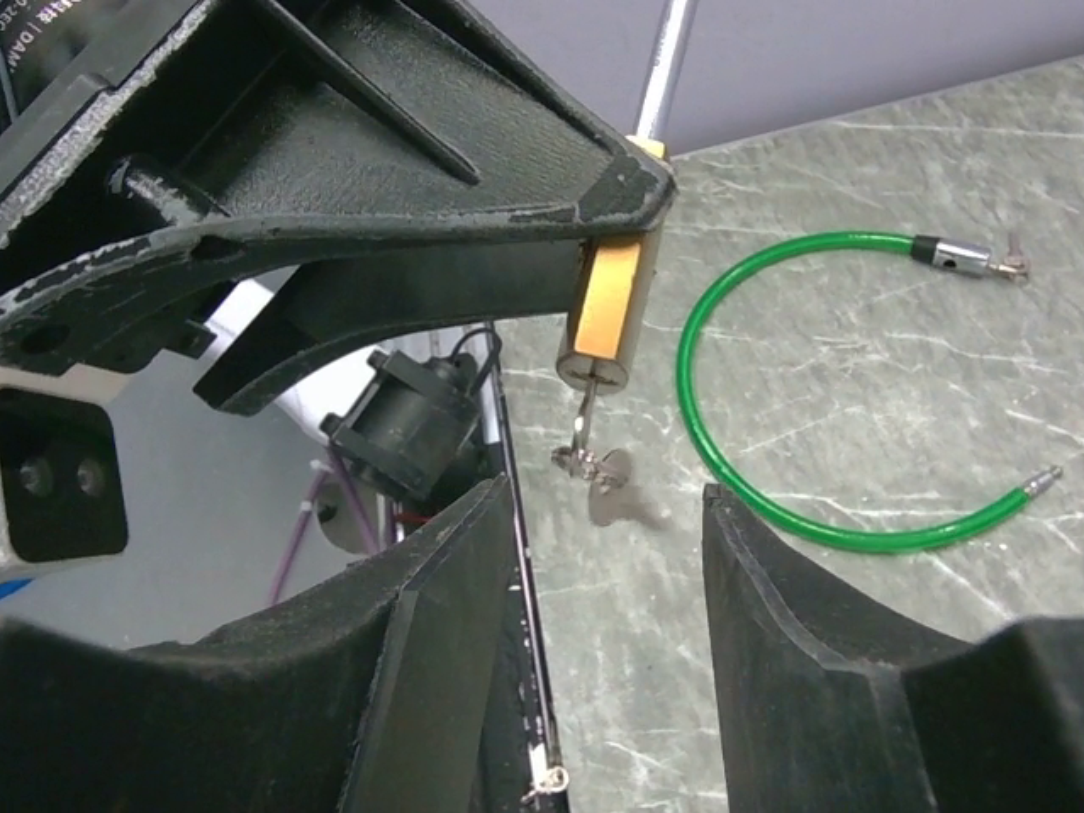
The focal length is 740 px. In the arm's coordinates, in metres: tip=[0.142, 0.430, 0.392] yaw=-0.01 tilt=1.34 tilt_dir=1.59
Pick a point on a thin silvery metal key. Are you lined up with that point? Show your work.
Thin silvery metal key: pixel (614, 493)
Going straight down, the gripper lands at: (701, 688)
Gap right in the image: about -0.059 m
Gap up in the image: about 0.137 m
Image right, in the arm's axes = (cos(yaw), sin(yaw)) = (cos(-0.01), sin(-0.01)) = (1.000, -0.010)
Image up, in the arm's axes = (-sin(yaw), cos(yaw)) = (0.010, 1.000)
Move = gap right * image right + gap up * image up = -0.059 * (1.000, -0.010) + 0.137 * (0.010, 1.000) = (-0.058, 0.138) m
Goal = tip + move = (0.142, 0.430) + (-0.058, 0.138) = (0.084, 0.568) m
Distance to move = sqrt((-0.058)^2 + 0.138^2) = 0.150 m
Lined up (within 0.02 m)? 0.150 >= 0.02, so no
